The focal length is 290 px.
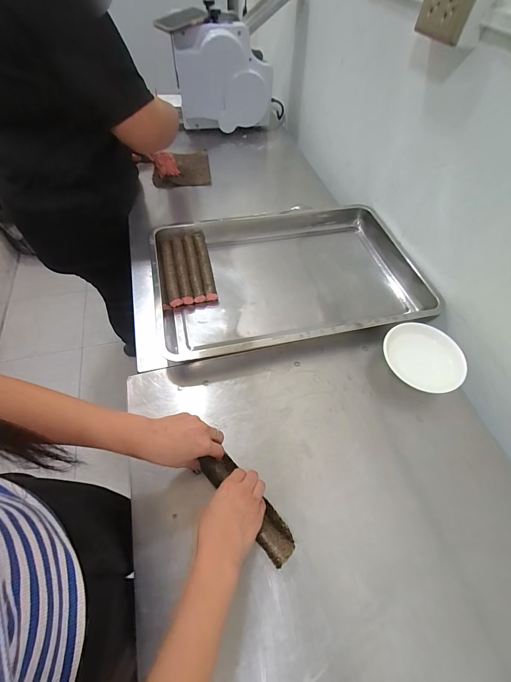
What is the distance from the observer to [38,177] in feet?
2.183

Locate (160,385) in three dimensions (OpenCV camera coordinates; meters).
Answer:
(-0.174, 0.081, 0.536)

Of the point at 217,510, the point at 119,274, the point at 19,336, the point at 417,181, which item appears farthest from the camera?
the point at 19,336

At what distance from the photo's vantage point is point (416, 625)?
37.5cm

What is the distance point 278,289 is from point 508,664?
0.657m

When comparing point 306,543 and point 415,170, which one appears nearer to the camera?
point 306,543

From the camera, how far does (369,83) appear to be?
2.340 ft

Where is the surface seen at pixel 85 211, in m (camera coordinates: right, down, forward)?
(-0.426, -0.324, 0.736)

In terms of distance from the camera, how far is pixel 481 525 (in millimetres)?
445

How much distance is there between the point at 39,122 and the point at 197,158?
0.461m

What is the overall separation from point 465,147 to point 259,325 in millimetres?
488

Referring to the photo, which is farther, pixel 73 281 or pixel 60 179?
pixel 73 281

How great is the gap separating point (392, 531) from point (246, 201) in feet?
2.942

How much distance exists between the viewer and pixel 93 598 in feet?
0.911

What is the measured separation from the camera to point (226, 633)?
0.365 m

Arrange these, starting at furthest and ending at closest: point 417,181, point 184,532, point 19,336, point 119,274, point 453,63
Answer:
point 19,336 > point 119,274 > point 417,181 > point 453,63 > point 184,532

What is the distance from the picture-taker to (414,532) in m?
0.435

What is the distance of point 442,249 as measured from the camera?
2.011 ft

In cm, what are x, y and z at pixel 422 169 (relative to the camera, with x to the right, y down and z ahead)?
(35.2, -36.3, 62.3)

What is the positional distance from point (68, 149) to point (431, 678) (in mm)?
1056

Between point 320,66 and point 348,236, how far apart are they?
53.2 cm

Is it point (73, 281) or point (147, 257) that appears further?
point (73, 281)

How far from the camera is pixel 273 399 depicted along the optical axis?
1.742 ft
